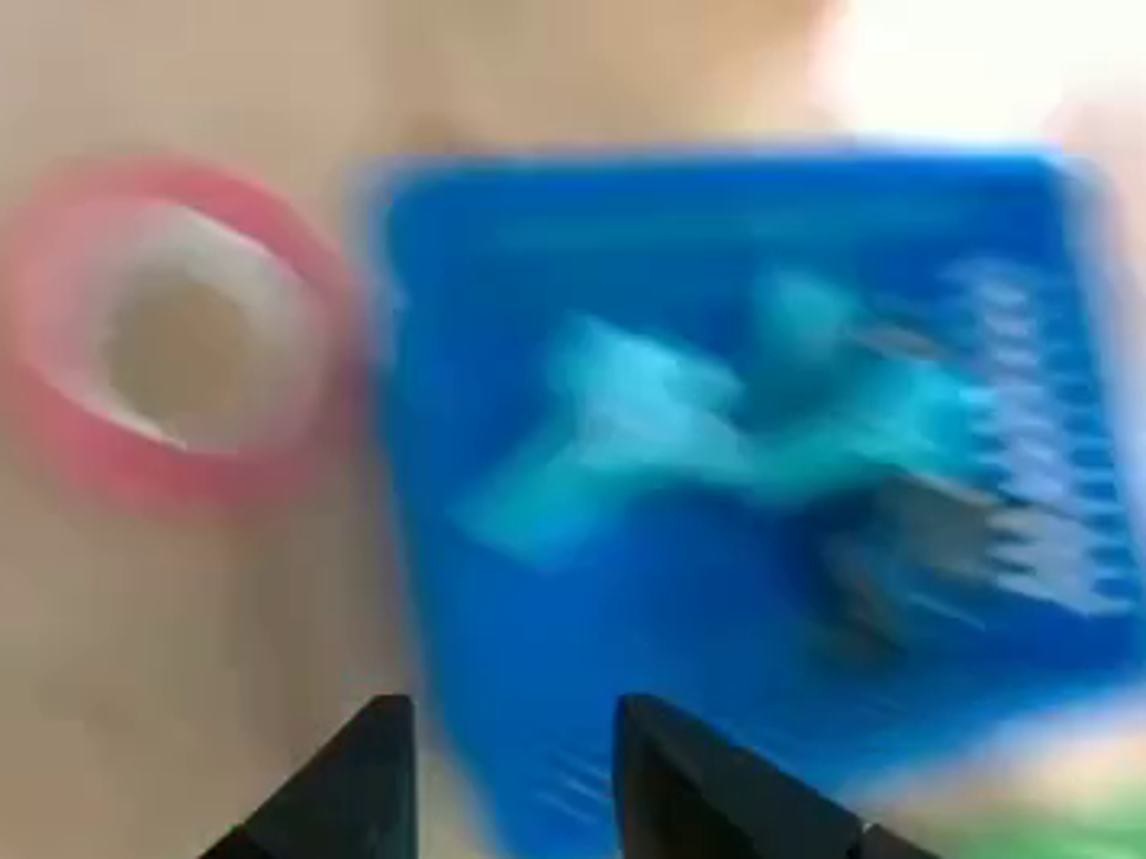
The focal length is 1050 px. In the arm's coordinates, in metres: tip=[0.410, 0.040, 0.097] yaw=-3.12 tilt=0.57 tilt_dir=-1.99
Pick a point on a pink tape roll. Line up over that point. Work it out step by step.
Pink tape roll: at (117, 223)
Going straight down, the gripper lands at: (350, 741)
Offset right in the picture ~ -0.049 m
Offset up in the picture ~ 0.091 m
Picture right, in the arm's axes = (cos(yaw), sin(yaw)) = (cos(-3.12), sin(-3.12)) = (-1.000, -0.022)
Picture up, in the arm's axes = (-sin(yaw), cos(yaw)) = (0.022, -1.000)
Move = offset right * picture right + offset up * picture up = -0.049 * (-1.000, -0.022) + 0.091 * (0.022, -1.000) = (0.051, -0.090) m
Target = tip + move = (0.410, 0.040) + (0.051, -0.090) = (0.461, -0.050) m
Distance to move = sqrt(0.051**2 + (-0.090)**2) = 0.103 m
Already lined up (within 0.02 m)? 0.103 >= 0.02, so no
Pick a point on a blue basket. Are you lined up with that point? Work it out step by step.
Blue basket: at (626, 239)
Going straight down, the gripper lands at: (350, 741)
Offset right in the picture ~ 0.045 m
Offset up in the picture ~ 0.096 m
Picture right, in the arm's axes = (cos(yaw), sin(yaw)) = (cos(-3.12), sin(-3.12)) = (-1.000, -0.022)
Picture up, in the arm's axes = (-sin(yaw), cos(yaw)) = (0.022, -1.000)
Move = offset right * picture right + offset up * picture up = 0.045 * (-1.000, -0.022) + 0.096 * (0.022, -1.000) = (-0.043, -0.097) m
Target = tip + move = (0.410, 0.040) + (-0.043, -0.097) = (0.367, -0.057) m
Distance to move = sqrt((-0.043)**2 + (-0.097)**2) = 0.106 m
Lined up (within 0.02 m)? 0.106 >= 0.02, so no
